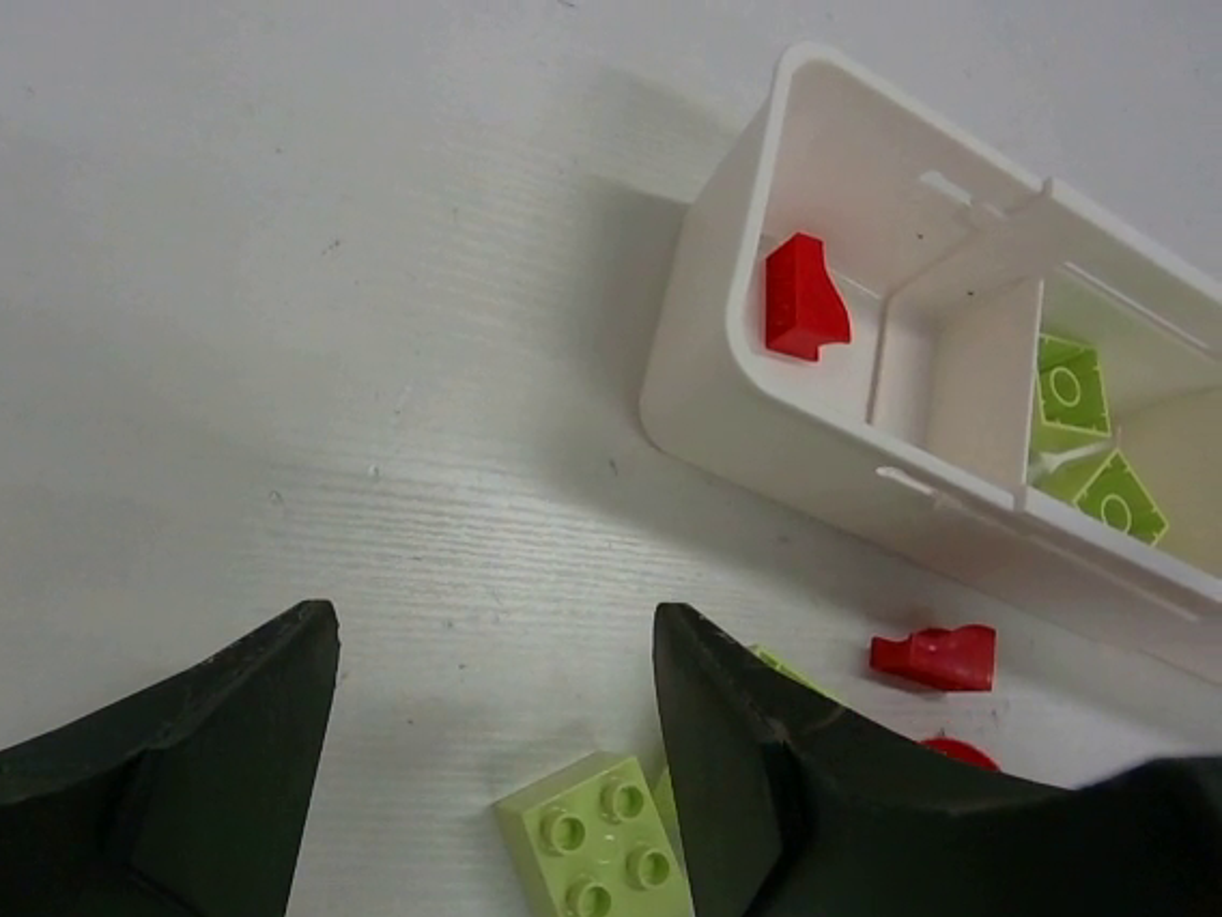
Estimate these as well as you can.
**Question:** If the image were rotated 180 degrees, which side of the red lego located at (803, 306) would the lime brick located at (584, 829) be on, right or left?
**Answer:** right

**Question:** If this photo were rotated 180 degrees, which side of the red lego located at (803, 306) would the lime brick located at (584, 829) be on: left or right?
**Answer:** right

